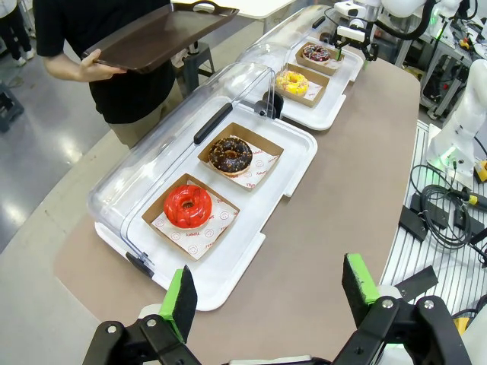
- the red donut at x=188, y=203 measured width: 9.0 centimeters
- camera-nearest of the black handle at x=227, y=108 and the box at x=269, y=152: The black handle
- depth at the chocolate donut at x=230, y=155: 58.5 centimeters
